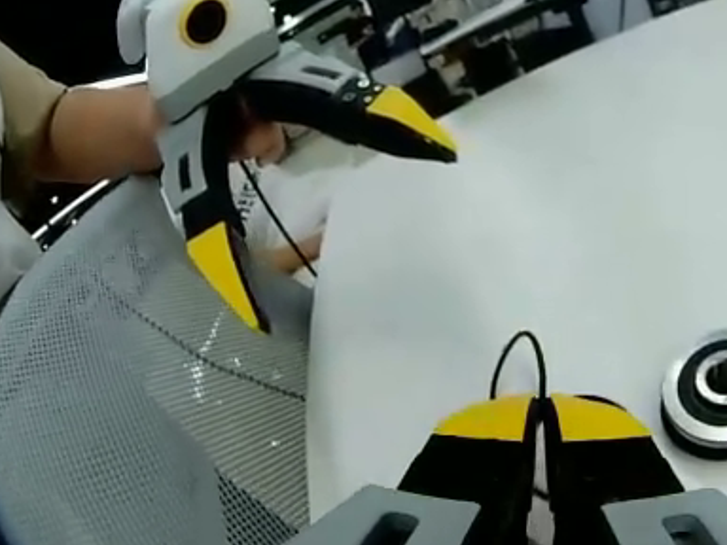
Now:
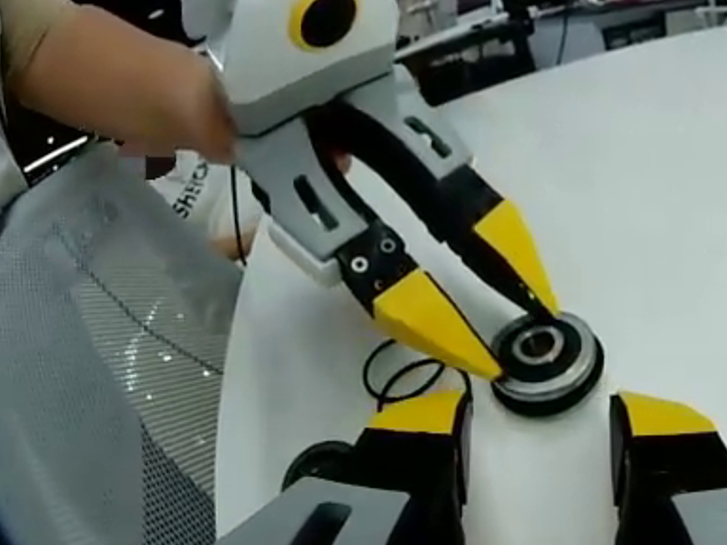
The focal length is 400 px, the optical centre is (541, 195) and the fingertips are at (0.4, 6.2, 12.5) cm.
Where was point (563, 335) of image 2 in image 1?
out of view
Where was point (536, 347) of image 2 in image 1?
[722, 379]
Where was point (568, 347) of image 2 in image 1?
out of view
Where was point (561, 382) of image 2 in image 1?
out of view
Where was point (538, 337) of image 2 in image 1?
[724, 366]
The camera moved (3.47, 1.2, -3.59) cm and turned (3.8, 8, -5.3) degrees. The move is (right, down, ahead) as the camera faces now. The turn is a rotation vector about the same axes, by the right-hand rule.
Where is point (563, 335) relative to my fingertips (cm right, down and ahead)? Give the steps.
Match in image 1: out of view, so can't triangulate
Estimated depth ≈ 14.0 cm
Right of the camera ≈ 0.8 cm
Down from the camera ≈ 5.2 cm
Offset = (right, down, depth) - fingertips = (0.8, 5.2, 14.0) - (0.4, 6.2, 12.5) = (0.4, -1.0, 1.5) cm
Between the fingers? maybe
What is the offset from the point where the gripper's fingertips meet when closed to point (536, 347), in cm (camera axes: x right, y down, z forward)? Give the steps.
Match in image 1: (722, 379)
Lens distortion: too large to triangulate
Estimated depth ≈ 13.9 cm
Right of the camera ≈ -0.2 cm
Down from the camera ≈ 5.6 cm
Offset = (right, down, depth) - fingertips = (-0.2, 5.6, 13.9) - (0.4, 6.2, 12.5) = (-0.6, -0.6, 1.4) cm
Between the fingers? maybe
